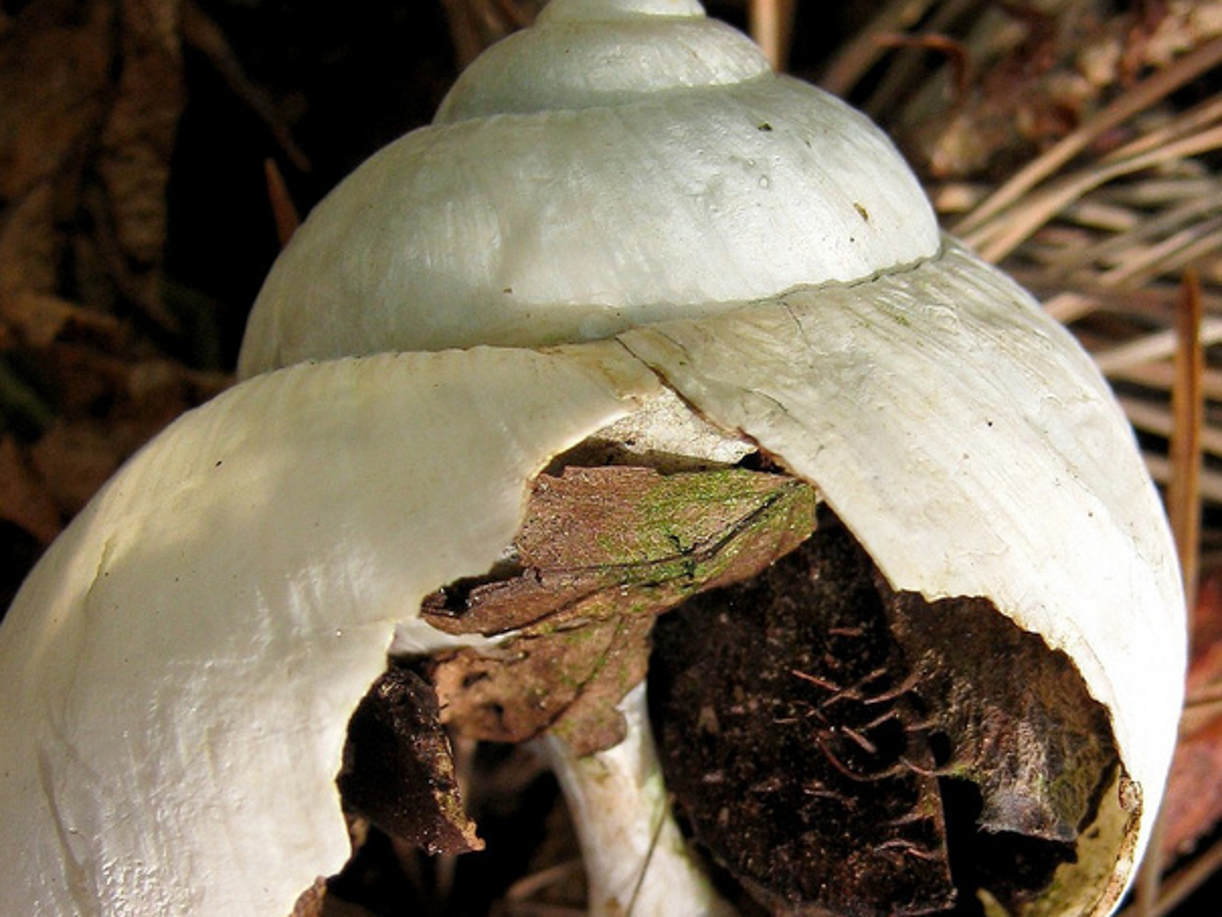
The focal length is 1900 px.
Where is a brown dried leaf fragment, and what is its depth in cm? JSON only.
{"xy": [873, 752], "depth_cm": 6.0}
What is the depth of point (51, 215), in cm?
7.6
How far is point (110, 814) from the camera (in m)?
0.052
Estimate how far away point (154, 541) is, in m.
0.053
